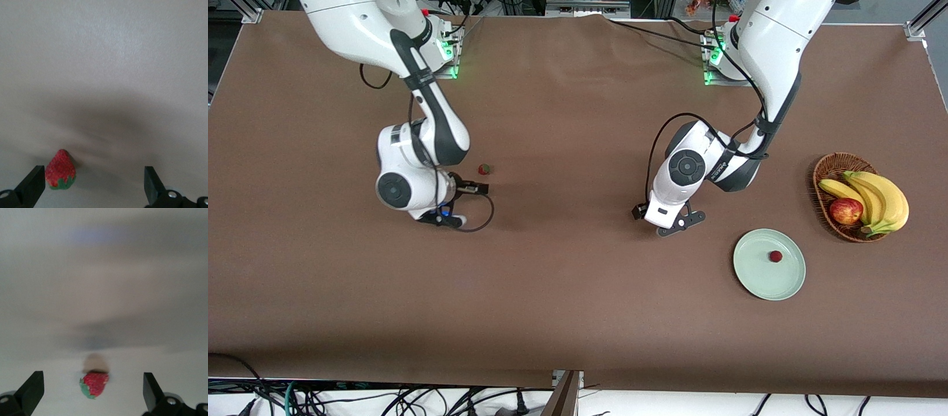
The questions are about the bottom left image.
fingertips → the strawberry at pixel (94, 384) - 0.045 metres
